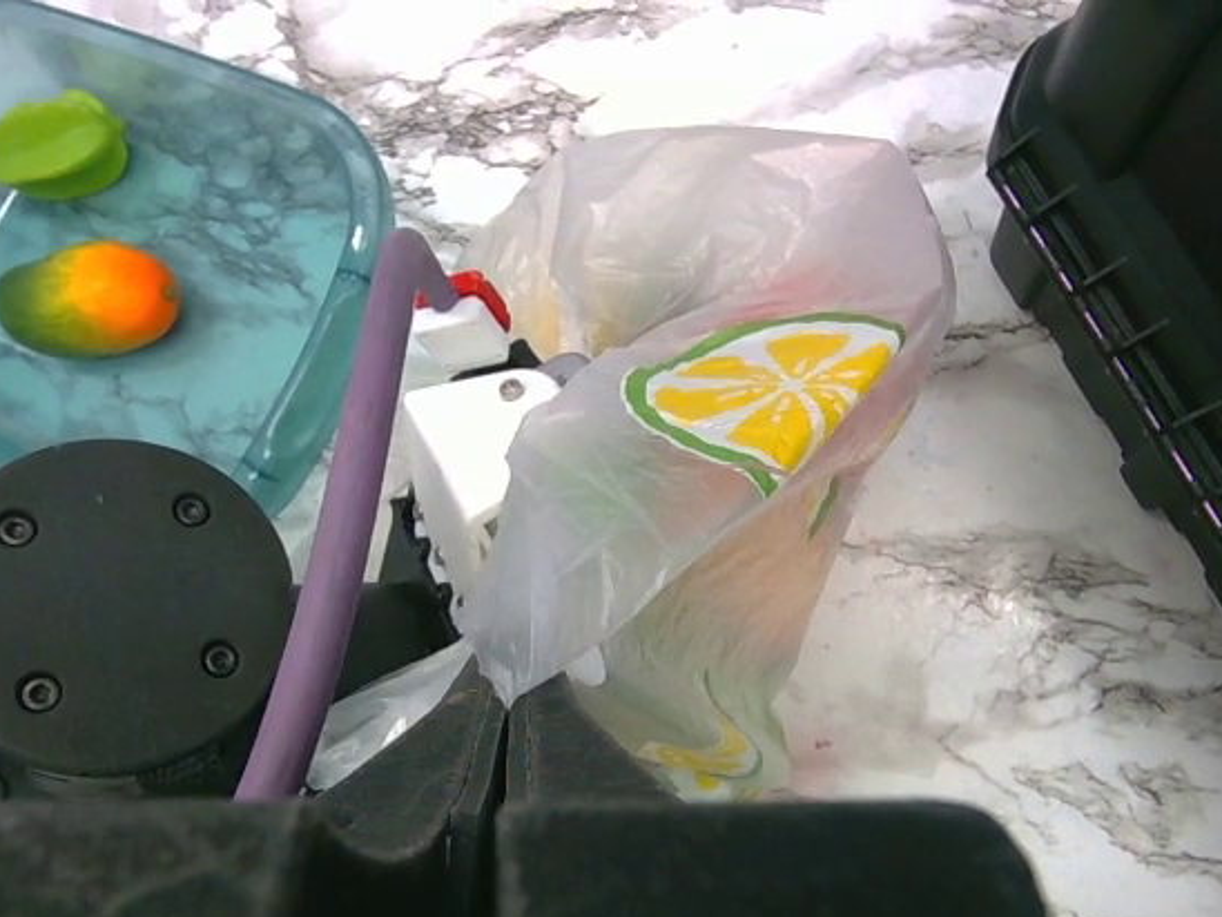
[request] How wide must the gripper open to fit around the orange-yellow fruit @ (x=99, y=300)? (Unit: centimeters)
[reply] 6.2 cm.
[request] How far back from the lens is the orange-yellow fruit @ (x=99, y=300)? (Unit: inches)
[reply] 18.8 in.
